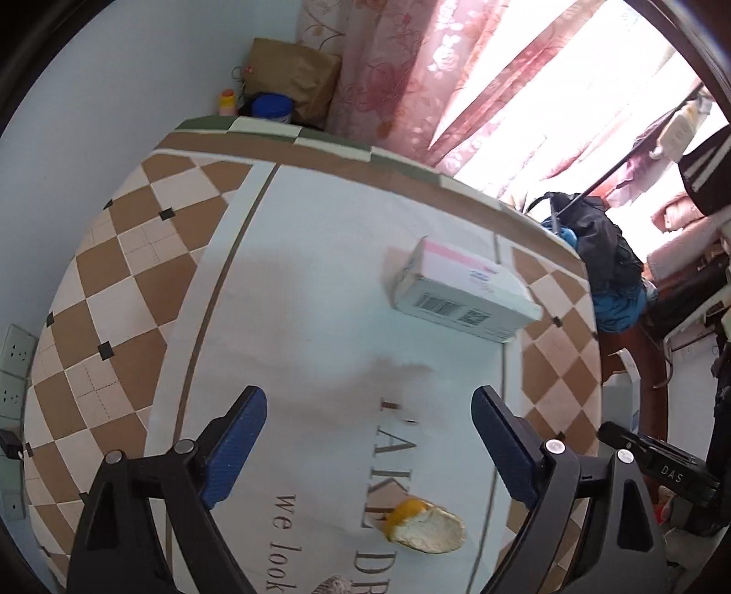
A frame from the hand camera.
How far from the spot at pixel x=507, y=417 is the spot at pixel x=193, y=289 (meters)?

0.194 meters

How far from the spot at pixel x=349, y=338 is the spot at pixel x=352, y=516 (meters)?

0.118 meters

How far from the spot at pixel x=364, y=296 is the spot at pixel x=378, y=522 (meters)?

0.156 meters

